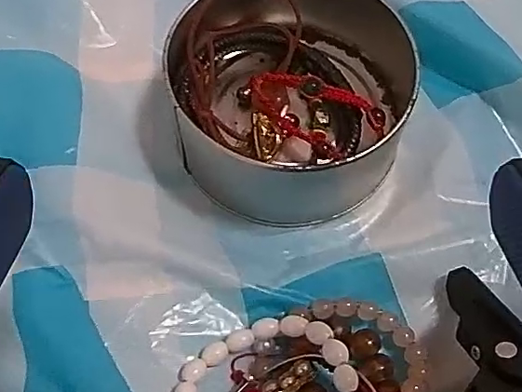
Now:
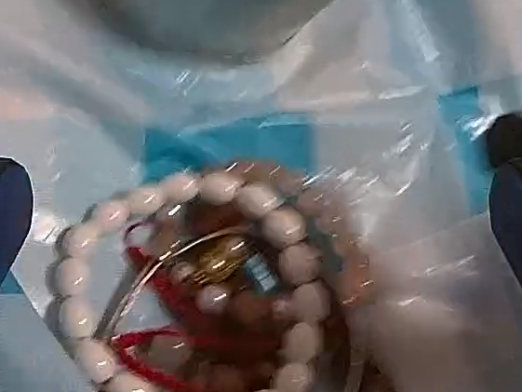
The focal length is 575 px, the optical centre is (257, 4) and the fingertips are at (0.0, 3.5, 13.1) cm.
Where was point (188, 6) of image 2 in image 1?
[272, 192]
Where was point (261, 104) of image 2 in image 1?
[348, 250]
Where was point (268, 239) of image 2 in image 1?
[327, 360]
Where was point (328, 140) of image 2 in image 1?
[405, 271]
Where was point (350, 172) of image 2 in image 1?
[426, 295]
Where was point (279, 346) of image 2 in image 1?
out of view
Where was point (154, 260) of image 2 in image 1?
[245, 380]
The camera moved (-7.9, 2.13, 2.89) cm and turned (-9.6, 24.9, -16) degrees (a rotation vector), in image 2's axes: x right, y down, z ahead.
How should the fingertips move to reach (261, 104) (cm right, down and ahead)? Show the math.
In image 1: (348, 250)
Lens distortion: large, but it has little effect on this depth
Without the rotation = (348, 250) rotated by (9.6, -24.9, 16) degrees = (39, 132)
Parallax in x = 39 - 261 = -222 px
Pixels from centre = 39 - 257 = -218 px
Depth = (focal length · move right - pixels from centre · move ahead) / parallax = (575 · (-7.9) - (-218) · 2.89) / (-222) = (-4542.5 - (-630.02)) / (-222) = -3912.48 / (-222) = 17.6 cm
Right of the camera = (x - centre x) · depth / focal length = (261 - 257) · 17.6 / 575 = 0.1 cm
Down from the camera = (y - centre y) · depth / focal length = (104 - 4) · 17.6 / 575 = 3.1 cm
From the fingertips = (right, down, depth) - fingertips = (0.1, 3.1, 17.6) - (0.0, 3.5, 13.1) = (0.1, -0.4, 4.5) cm
Between the fingers? no
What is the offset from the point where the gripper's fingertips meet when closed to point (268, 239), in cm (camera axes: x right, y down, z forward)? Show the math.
In image 1: (327, 360)
Lens distortion: large, but it has little effect on this depth
Without the rotation = (327, 360) rotated by (9.6, -24.9, 16) degrees = (-12, 230)
Parallax in x = -12 - 268 = -280 px
Pixels from centre = -12 - 257 = -269 px
Depth = (focal length · move right - pixels from centre · move ahead) / parallax = (575 · (-7.9) - (-269) · 2.89) / (-280) = (-4542.5 - (-777.41)) / (-280) = -3765.09 / (-280) = 13.4 cm
Right of the camera ≈ 0.3 cm
Down from the camera ≈ 5.8 cm
From the fingertips = (right, down, depth) - fingertips = (0.3, 5.8, 13.4) - (0.0, 3.5, 13.1) = (0.3, 2.3, 0.3) cm
Between the fingers? no
